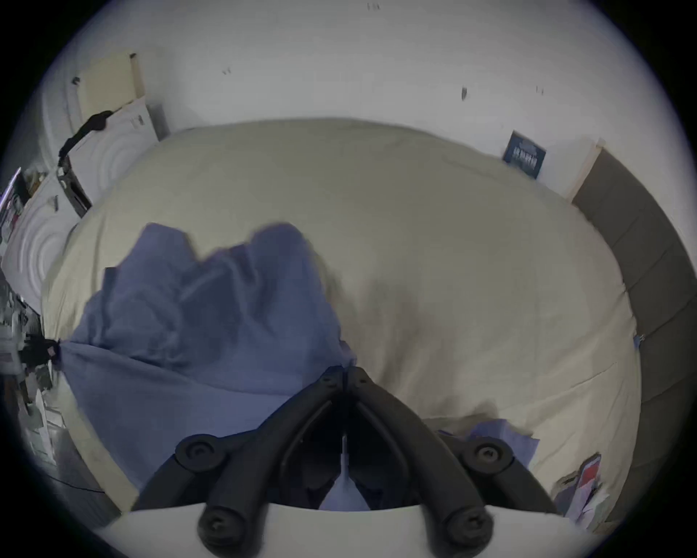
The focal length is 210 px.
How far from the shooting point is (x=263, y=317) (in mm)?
179

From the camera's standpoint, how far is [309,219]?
263mm

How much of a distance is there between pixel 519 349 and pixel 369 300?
18.8 centimetres

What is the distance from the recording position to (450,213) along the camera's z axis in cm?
28.7

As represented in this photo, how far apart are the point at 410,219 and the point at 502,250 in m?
0.150

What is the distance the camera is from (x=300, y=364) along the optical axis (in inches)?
6.51

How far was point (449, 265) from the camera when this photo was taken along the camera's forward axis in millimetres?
232

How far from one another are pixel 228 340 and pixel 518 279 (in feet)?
1.176

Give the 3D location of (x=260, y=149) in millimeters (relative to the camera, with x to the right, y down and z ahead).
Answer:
(-211, -311, 404)

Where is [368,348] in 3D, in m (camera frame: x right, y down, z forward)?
(0.018, 0.062, 0.180)

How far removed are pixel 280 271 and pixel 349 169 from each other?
0.247 metres

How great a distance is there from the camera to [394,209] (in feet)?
0.924

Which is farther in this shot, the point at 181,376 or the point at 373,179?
the point at 373,179

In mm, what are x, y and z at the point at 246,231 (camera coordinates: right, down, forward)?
(-136, -64, 249)

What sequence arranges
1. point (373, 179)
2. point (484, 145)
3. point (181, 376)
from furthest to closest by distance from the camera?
point (484, 145) → point (373, 179) → point (181, 376)

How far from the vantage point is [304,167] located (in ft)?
1.129

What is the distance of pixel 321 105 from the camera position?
1.979 feet

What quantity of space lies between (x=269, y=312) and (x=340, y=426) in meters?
0.128

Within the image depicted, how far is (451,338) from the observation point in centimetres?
18.5

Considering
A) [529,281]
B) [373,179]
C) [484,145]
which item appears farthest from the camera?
[484,145]

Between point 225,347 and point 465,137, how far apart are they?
893 mm

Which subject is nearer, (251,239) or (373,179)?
(251,239)

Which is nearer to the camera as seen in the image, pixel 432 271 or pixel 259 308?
pixel 259 308
